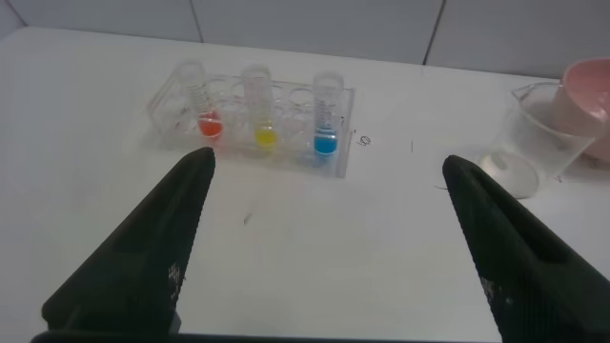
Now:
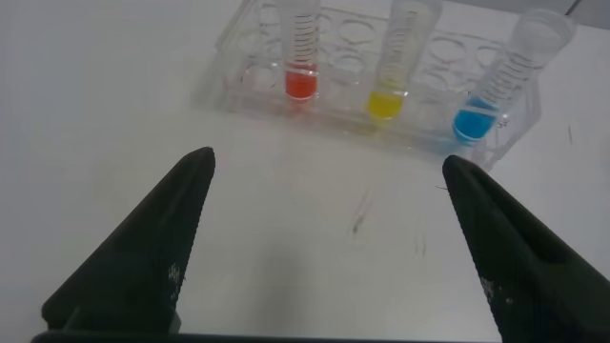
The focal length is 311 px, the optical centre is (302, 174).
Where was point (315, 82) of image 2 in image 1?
[219, 124]
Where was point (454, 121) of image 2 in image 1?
[313, 143]
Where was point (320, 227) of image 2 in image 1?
[220, 223]
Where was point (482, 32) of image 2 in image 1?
[361, 77]
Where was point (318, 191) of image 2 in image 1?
[222, 199]
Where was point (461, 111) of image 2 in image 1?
[315, 136]
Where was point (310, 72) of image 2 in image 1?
[212, 118]
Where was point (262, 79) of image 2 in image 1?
[190, 125]
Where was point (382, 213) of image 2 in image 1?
[265, 211]
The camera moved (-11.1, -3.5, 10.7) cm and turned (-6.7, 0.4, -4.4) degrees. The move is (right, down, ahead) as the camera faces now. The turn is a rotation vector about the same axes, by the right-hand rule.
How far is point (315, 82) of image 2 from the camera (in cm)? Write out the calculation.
Same point in image 1: (219, 124)
Lens distortion: small
With the camera's turn undone = (219, 124) rotated by (6.7, -0.4, 4.4) degrees = (220, 79)
Parallax in x = 220 − 315 = -95 px
Pixels from centre = 220 − 302 = -82 px
Depth = (focal length × move right − pixels from centre × move ahead) ÷ parallax = (311 × (-11.1) − (-82) × 10.7) ÷ (-95) = (-3452.1 − (-877.4)) ÷ (-95) = -2574.7 ÷ (-95) = 27.1 cm
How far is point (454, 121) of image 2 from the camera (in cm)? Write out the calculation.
Same point in image 1: (313, 143)
Lens distortion: small
With the camera's turn undone = (313, 143) rotated by (6.7, -0.4, 4.4) degrees = (315, 107)
Parallax in x = 315 − 454 = -139 px
Pixels from centre = 315 − 302 = 13 px
Depth = (focal length × move right − pixels from centre × move ahead) ÷ parallax = (311 × (-11.1) − 13 × 10.7) ÷ (-139) = (-3452.1 − 139.1) ÷ (-139) = -3591.2 ÷ (-139) = 25.8 cm
